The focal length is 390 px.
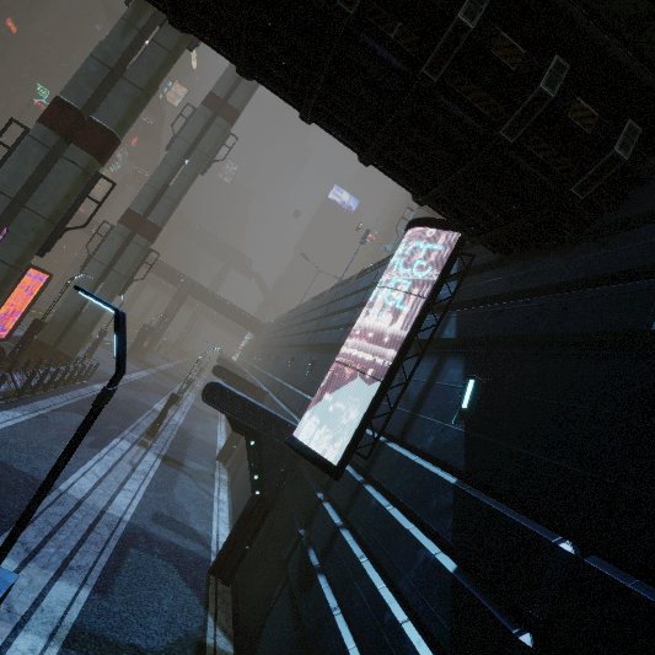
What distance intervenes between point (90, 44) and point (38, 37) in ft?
24.1

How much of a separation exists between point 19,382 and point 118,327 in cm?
1563

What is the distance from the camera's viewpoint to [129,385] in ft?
95.3

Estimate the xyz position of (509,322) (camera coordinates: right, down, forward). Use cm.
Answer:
(303, -8, 667)

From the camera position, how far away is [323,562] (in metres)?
7.57

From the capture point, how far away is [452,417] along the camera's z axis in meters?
6.95

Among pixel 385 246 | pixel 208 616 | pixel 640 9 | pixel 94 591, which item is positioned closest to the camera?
pixel 640 9

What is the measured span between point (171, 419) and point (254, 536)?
1711 centimetres

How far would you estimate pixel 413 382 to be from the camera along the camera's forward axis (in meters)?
8.90

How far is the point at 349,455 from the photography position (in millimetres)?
8310

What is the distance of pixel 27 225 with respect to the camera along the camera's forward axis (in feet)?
39.9

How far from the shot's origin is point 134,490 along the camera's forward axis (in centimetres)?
1362

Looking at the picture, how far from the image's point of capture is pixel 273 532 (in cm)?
1127

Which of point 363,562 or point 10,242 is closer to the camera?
point 363,562

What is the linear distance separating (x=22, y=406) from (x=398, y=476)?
1554 cm

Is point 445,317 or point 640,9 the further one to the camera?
point 445,317

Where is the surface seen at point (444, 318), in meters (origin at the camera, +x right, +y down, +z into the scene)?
(2.58, -0.19, 8.82)

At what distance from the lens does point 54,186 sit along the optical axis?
1242cm

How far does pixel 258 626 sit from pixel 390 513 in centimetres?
513

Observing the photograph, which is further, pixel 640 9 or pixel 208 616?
pixel 208 616

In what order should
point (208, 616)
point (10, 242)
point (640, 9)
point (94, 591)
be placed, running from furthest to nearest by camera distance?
1. point (10, 242)
2. point (208, 616)
3. point (94, 591)
4. point (640, 9)

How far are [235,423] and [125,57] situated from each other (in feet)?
42.9

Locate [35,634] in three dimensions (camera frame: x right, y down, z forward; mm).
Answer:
(-5075, 5334, 6598)
